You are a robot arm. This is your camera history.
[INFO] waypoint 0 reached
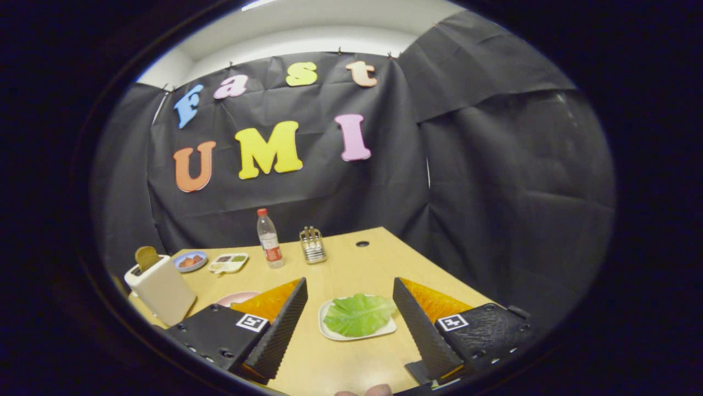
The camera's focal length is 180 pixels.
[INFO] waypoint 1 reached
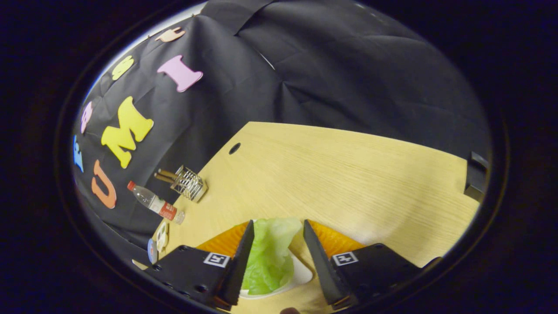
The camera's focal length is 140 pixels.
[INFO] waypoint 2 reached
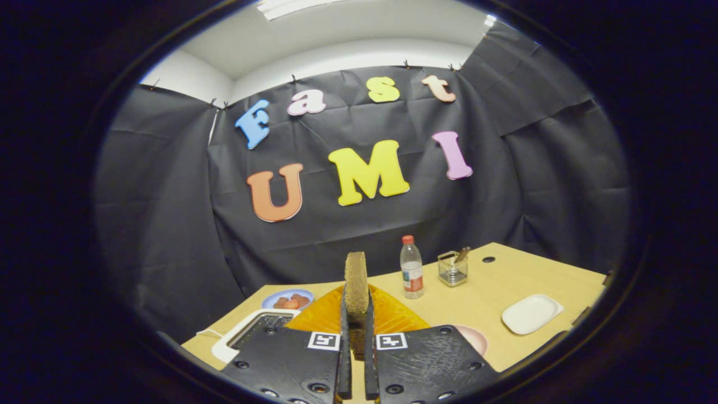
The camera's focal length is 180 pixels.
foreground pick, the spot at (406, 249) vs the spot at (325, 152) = spot at (406, 249)
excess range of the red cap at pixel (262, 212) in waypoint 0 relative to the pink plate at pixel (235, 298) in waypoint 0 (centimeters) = 21.7
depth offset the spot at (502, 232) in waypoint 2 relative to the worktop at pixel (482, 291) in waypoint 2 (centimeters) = 45.3
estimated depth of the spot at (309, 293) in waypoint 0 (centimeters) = 38.9
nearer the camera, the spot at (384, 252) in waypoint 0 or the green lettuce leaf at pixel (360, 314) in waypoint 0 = green lettuce leaf at pixel (360, 314) in waypoint 0
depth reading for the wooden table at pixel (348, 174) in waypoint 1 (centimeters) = 18.3
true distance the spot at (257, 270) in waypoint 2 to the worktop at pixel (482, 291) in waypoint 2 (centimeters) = 102.9
